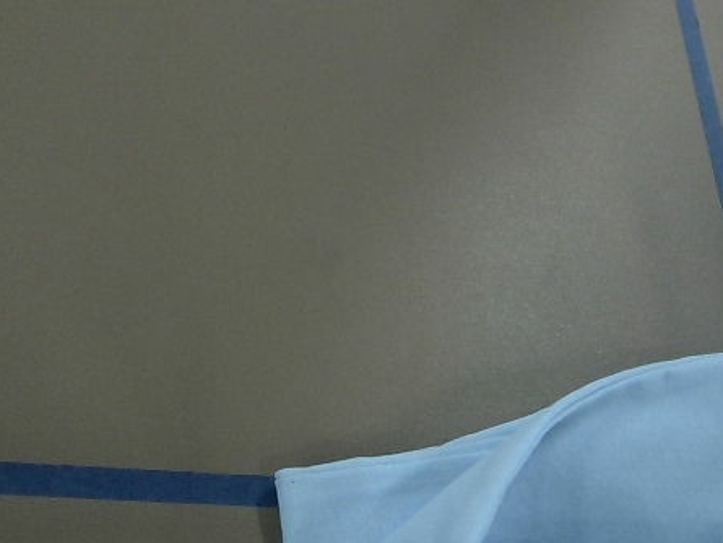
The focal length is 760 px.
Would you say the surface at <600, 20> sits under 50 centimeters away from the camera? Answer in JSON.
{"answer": true}
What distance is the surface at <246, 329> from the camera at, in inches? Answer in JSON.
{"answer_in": 10.4}
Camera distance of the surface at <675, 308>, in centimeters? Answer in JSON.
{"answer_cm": 30.0}
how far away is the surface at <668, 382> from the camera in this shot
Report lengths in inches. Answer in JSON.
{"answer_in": 10.5}
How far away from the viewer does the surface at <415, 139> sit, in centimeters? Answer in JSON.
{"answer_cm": 31.7}
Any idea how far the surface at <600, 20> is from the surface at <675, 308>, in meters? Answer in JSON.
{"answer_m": 0.152}
